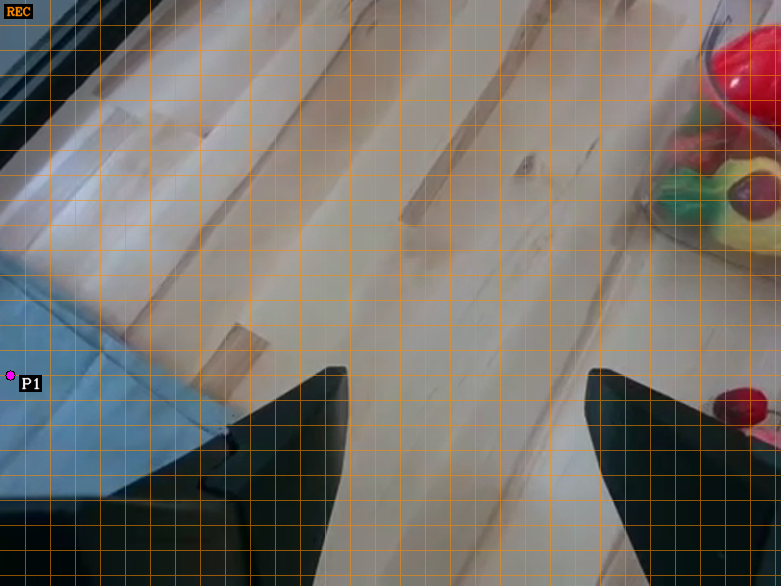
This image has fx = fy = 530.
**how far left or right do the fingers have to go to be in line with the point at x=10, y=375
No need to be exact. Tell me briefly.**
The side offset from the fingertips to the point at x=10, y=375 works out to 0.22m left.

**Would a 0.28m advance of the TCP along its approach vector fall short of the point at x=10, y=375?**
no

